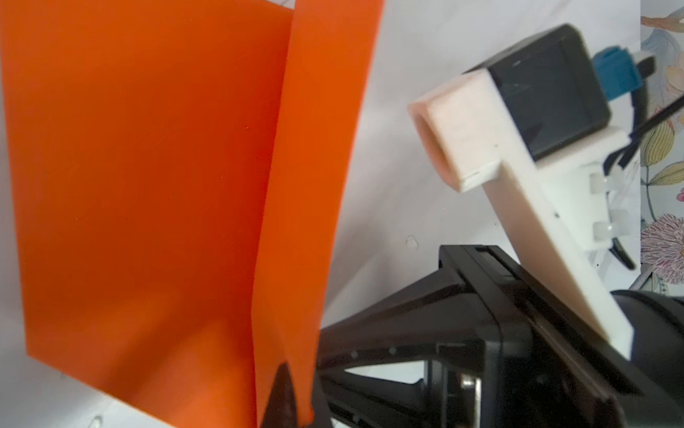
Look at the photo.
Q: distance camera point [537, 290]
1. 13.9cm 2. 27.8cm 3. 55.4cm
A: 1.
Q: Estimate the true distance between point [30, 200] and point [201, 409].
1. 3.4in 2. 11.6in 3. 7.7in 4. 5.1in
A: 1.
